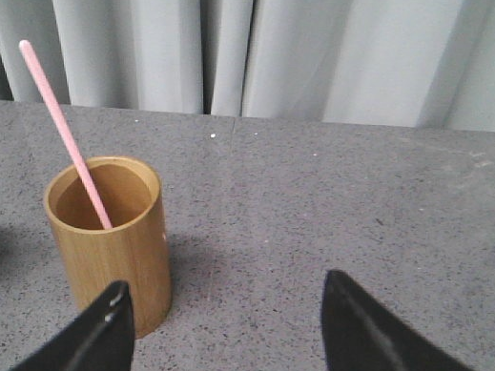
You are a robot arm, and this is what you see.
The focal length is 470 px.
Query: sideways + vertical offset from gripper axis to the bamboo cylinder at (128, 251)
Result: Left: 6.8 centimetres, down: 8.1 centimetres
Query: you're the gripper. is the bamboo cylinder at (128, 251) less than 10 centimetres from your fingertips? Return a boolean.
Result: False
